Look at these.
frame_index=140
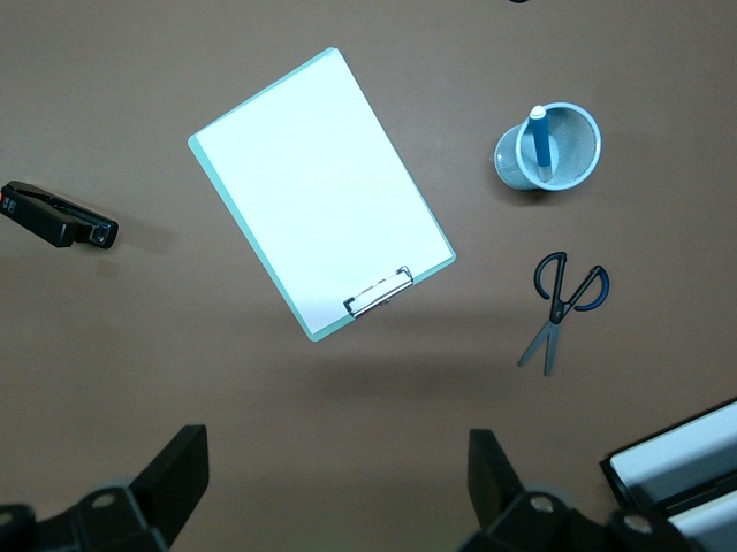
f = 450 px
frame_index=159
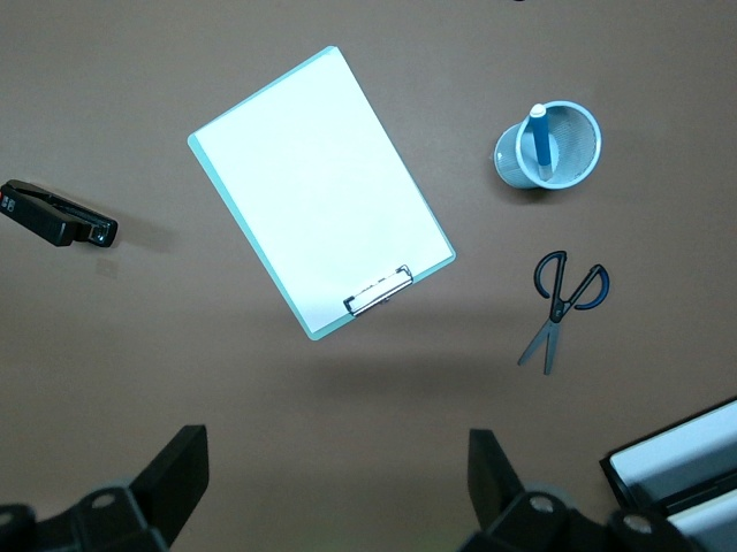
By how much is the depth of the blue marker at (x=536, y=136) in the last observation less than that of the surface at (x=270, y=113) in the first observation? 0.086m
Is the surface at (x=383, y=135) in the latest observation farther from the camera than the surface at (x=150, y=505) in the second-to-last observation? yes
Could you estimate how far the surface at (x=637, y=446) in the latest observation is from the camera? 0.579m
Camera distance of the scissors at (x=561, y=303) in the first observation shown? 0.577m
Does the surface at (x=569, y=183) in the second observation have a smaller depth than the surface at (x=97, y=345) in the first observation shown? yes
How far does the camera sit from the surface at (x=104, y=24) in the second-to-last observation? 0.554m
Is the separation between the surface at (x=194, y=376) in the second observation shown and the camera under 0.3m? no
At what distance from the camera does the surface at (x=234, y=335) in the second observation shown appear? 0.596m
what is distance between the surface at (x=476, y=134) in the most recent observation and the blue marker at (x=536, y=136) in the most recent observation 0.098m
